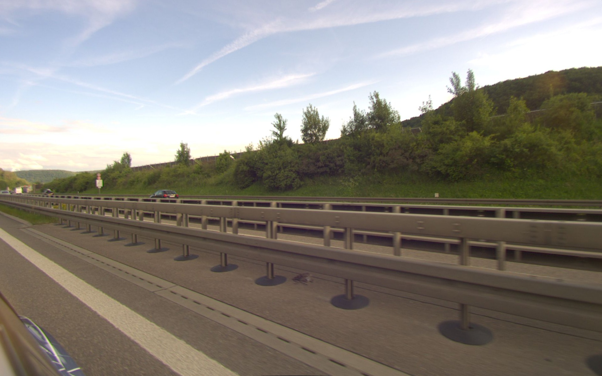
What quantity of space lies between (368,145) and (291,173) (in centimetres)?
925

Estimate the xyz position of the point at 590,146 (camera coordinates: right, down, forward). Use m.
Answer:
(19.86, -2.68, 21.09)

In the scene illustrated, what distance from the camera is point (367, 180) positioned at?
97.9 ft

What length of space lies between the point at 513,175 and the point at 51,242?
26.0m

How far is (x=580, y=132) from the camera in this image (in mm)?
22877

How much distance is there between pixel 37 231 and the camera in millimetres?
11797

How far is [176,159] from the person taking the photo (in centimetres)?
6205

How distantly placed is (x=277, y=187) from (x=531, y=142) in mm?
24507

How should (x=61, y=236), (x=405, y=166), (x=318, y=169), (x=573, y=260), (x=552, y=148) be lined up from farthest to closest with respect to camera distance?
(x=318, y=169) → (x=405, y=166) → (x=552, y=148) → (x=61, y=236) → (x=573, y=260)

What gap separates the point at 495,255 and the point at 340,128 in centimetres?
3355

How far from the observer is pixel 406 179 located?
27195mm

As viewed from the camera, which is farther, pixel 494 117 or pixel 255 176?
pixel 255 176

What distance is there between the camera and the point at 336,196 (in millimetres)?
30355

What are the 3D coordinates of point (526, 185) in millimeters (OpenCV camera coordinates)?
(15451, -102, 20976)

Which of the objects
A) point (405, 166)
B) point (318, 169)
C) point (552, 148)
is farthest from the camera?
point (318, 169)

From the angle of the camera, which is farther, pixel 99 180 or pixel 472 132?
pixel 99 180

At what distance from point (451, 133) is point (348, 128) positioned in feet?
42.2

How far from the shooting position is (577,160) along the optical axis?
20.5 meters

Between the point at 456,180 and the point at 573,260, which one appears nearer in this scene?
the point at 573,260

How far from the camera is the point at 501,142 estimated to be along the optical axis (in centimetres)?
2238

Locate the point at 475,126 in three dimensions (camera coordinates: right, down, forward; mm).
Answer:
(15047, -4935, 26250)

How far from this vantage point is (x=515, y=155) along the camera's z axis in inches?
858

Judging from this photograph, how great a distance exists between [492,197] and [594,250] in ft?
72.1
